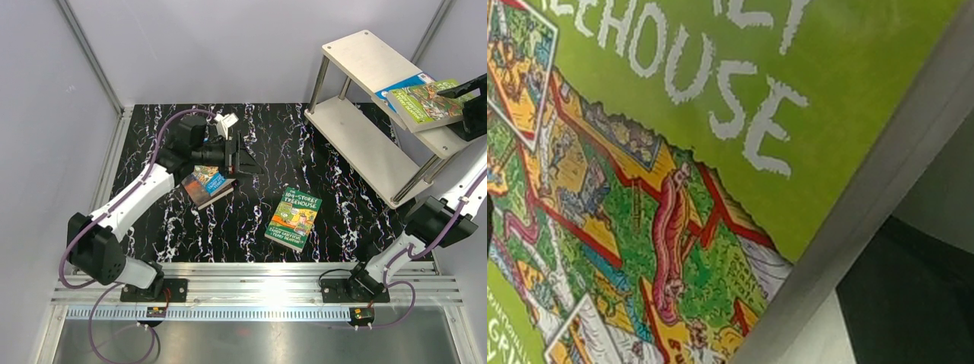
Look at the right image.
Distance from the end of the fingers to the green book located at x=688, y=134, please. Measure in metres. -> 0.048 metres
